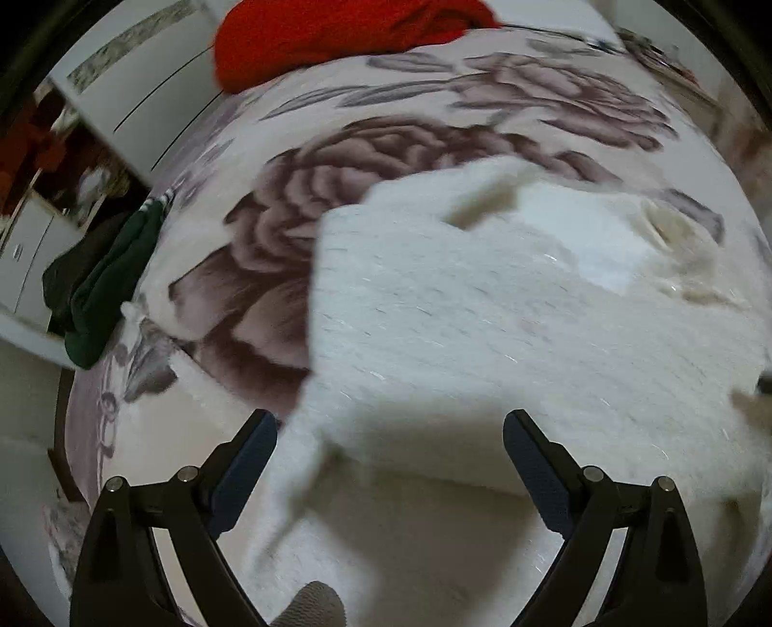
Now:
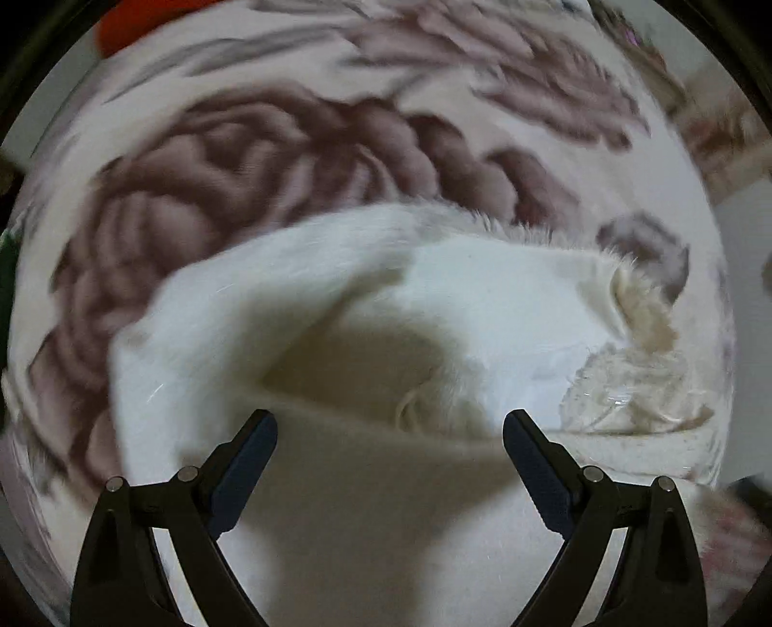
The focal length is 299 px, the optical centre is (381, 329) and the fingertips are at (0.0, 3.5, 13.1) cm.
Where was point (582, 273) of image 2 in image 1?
[626, 208]
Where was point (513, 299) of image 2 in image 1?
[583, 216]
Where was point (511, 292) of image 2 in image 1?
[581, 212]
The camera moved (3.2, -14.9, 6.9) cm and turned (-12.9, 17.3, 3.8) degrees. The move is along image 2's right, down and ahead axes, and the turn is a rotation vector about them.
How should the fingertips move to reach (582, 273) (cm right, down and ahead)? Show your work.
Match in image 1: (626, 208)
Lens distortion: too large to triangulate
Depth: about 16.2 cm
Right of the camera: about 13.3 cm
Down from the camera: about -3.7 cm
From the fingertips = (right, down, depth) - fingertips = (13.3, -3.7, 16.2) - (0.0, 3.5, 13.1) = (13.3, -7.2, 3.1) cm
Between the fingers? no
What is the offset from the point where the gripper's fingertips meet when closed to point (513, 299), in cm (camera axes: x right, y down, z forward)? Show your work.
Match in image 1: (583, 216)
Lens distortion: too large to triangulate
Depth: about 15.5 cm
Right of the camera: about 7.4 cm
Down from the camera: about -1.7 cm
From the fingertips = (right, down, depth) - fingertips = (7.4, -1.7, 15.5) - (0.0, 3.5, 13.1) = (7.4, -5.2, 2.4) cm
Between the fingers? no
